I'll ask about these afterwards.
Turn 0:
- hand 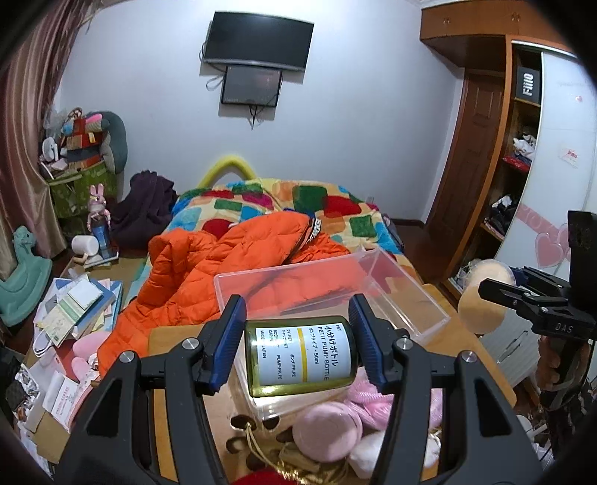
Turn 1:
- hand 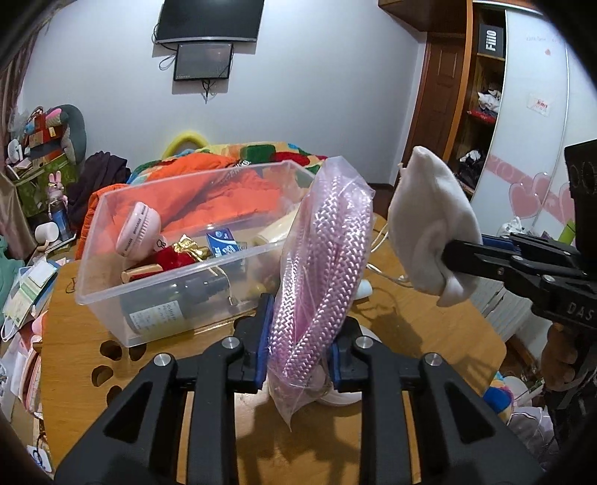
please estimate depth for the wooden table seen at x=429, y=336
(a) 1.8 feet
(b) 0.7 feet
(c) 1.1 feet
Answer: b
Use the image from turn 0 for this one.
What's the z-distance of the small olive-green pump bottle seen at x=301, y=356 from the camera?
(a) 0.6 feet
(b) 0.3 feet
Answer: b
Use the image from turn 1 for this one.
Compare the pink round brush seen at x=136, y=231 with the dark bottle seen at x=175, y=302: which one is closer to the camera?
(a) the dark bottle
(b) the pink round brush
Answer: a
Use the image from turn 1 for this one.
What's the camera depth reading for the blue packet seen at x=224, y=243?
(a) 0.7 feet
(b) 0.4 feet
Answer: a
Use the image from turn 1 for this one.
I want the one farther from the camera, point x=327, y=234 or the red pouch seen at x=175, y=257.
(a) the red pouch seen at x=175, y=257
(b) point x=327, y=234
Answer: a
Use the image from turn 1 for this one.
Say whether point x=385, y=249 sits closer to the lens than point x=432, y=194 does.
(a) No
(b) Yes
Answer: a
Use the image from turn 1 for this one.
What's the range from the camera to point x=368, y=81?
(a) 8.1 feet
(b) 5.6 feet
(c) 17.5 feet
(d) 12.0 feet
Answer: b
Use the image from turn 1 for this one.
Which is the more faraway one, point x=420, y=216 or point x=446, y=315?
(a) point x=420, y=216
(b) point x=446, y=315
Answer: b
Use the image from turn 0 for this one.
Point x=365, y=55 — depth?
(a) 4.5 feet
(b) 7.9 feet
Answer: a
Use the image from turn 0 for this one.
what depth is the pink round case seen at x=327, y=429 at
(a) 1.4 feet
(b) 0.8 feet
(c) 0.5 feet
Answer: c
